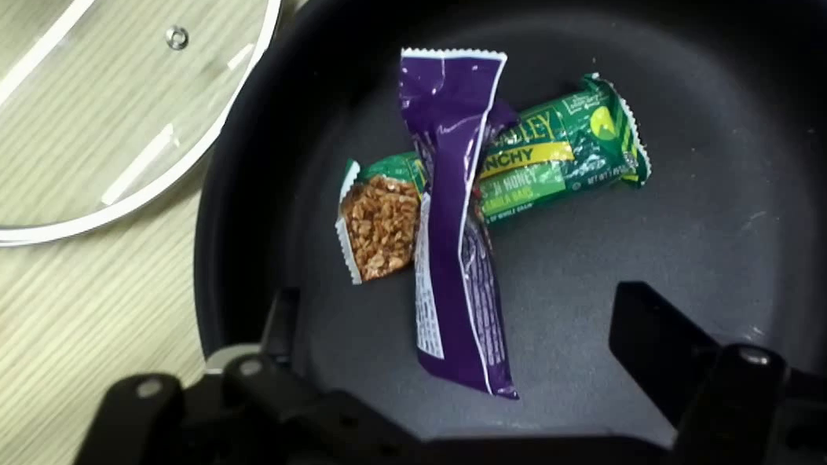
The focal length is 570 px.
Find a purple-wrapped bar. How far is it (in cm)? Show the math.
Pixel: (451, 210)
Edges: (457, 49), (458, 383)
Size in pixels = sqrt((458 - 457)^2 + (383 - 49)^2) = 334 px
Actual size: about 13.7 cm
Distance = focal length * actual size / size in pixels = 570 * 13.7 / 334 = 23.4 cm
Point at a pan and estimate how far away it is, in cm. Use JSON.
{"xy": [691, 241], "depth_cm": 26.1}
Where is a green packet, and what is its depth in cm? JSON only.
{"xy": [561, 154], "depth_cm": 24.0}
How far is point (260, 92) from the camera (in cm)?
21.8
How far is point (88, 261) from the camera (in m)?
0.281
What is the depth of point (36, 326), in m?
0.283
